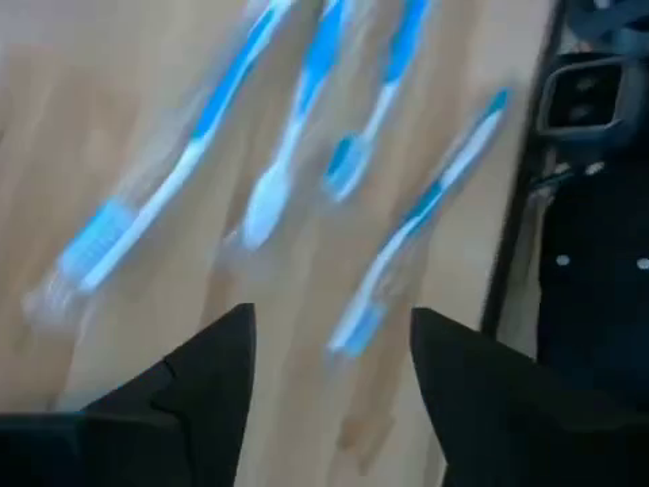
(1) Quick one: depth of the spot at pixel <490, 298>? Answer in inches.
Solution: ~12.7 in
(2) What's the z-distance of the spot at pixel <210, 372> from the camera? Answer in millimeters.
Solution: ~69 mm
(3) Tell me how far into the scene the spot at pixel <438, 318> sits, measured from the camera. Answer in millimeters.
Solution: ~98 mm
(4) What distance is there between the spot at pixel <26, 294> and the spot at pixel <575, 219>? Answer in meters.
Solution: ~0.326 m
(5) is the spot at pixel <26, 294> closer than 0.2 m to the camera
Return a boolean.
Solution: True
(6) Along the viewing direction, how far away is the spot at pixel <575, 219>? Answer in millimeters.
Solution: ~313 mm
